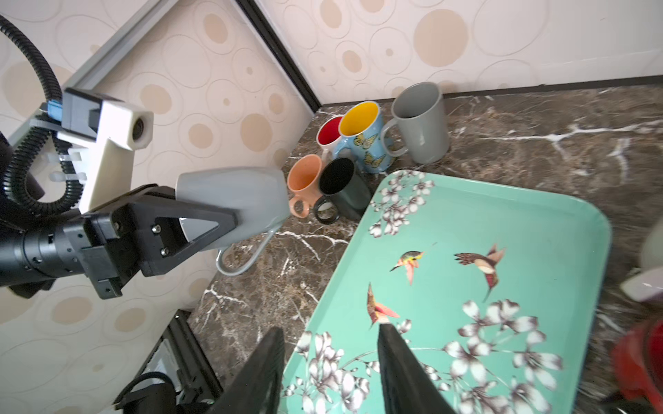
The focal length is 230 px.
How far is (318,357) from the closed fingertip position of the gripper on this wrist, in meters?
0.335

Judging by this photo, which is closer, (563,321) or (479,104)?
(563,321)

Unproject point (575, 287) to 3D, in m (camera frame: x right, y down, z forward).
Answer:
(0.280, 0.087, 0.264)

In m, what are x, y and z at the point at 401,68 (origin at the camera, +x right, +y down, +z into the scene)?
(0.171, -0.306, 0.553)

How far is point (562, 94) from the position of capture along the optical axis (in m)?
0.381

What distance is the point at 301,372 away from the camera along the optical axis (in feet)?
1.244

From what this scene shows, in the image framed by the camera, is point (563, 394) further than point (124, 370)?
No

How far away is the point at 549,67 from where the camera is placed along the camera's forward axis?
405 millimetres

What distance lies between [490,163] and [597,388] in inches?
11.13

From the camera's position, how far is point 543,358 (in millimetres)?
251

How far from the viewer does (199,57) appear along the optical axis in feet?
1.855

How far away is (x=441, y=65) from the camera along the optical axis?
0.501 metres

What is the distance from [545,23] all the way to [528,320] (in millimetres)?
420

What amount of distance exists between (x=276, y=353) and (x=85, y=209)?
0.202m

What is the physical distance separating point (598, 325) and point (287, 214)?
1.143 ft

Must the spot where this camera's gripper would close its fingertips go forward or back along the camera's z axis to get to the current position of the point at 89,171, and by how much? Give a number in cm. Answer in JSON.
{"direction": "forward", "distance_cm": 8.6}

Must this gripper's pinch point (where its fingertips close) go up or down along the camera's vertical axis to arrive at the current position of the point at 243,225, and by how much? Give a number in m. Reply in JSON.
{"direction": "up", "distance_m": 0.032}

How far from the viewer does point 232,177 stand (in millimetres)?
234

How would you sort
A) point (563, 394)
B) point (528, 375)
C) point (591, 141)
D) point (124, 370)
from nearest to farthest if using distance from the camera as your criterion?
point (563, 394)
point (528, 375)
point (591, 141)
point (124, 370)

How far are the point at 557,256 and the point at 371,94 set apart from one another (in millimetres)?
542

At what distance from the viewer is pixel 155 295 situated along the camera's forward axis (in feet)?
1.952

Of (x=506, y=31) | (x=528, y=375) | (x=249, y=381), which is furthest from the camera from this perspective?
(x=506, y=31)

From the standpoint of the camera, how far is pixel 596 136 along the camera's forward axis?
1.072 feet

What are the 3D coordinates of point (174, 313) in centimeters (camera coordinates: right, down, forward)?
(-42.7, 27.7, 63.6)

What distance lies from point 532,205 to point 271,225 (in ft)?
1.165

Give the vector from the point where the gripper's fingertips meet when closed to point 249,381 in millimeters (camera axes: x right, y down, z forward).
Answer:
(-23, -5, -30)
